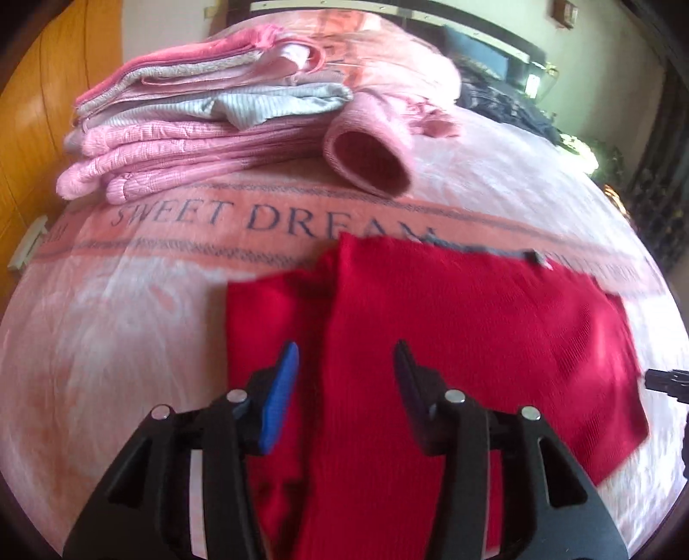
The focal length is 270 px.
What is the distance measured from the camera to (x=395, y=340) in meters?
0.18

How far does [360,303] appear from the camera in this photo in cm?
20.0

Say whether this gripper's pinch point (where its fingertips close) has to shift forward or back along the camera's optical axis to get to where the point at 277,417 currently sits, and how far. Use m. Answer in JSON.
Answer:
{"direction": "back", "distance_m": 0.050}

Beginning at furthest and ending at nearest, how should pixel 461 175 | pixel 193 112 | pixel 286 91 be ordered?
pixel 461 175, pixel 286 91, pixel 193 112

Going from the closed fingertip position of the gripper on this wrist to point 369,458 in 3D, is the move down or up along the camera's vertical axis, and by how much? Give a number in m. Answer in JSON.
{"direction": "down", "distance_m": 0.071}

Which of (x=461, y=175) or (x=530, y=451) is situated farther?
(x=461, y=175)

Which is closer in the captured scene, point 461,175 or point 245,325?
point 245,325

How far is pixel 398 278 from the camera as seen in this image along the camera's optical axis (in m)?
0.22

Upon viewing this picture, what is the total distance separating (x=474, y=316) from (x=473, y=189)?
25.3 centimetres

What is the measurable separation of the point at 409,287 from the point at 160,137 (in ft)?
1.10

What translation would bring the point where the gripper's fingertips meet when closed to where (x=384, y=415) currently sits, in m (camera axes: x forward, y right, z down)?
(0.022, 0.025, 0.050)

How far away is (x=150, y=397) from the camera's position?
139 millimetres

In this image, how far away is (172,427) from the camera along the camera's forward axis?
59mm

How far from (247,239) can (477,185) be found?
14.04 inches

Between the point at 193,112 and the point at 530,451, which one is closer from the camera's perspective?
the point at 530,451

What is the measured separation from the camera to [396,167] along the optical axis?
284 mm

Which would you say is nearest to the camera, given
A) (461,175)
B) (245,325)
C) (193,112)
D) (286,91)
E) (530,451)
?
(530,451)

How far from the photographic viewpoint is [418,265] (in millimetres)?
229

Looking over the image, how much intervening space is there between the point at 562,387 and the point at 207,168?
459mm

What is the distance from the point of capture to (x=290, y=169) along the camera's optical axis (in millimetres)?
326

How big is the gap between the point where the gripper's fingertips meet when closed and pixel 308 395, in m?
0.05

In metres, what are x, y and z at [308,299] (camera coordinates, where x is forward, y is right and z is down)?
(0.203, -0.029, 0.012)

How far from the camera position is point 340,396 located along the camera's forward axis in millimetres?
155

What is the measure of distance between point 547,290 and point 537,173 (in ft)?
1.56

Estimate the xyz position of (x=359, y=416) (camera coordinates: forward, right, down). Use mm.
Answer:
(150, 9, 83)

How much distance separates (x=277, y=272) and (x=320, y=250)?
0.150ft

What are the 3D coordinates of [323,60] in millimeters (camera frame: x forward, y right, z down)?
(245, -28, -280)
